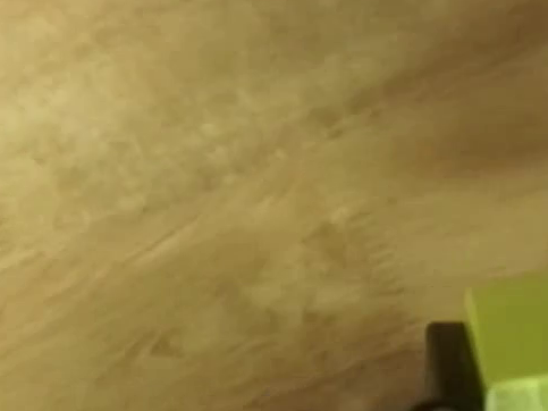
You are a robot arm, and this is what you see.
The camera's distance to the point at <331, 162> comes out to 0.201 metres.
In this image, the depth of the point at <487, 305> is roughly 0.149 metres.
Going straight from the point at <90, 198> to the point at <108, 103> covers 0.025 metres.
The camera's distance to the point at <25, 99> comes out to 0.207 metres.
